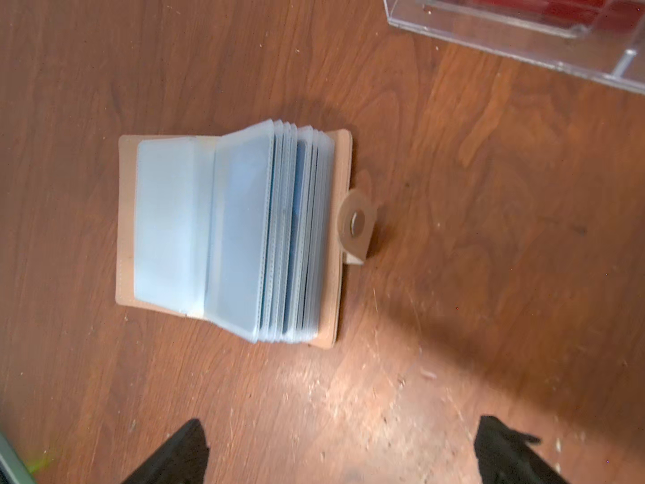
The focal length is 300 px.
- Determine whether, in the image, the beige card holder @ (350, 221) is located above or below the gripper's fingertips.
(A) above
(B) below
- (A)
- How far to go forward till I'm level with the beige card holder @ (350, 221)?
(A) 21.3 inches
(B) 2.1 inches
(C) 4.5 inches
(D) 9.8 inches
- (B)
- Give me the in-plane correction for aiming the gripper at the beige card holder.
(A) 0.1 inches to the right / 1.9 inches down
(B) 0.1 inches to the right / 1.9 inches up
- (B)
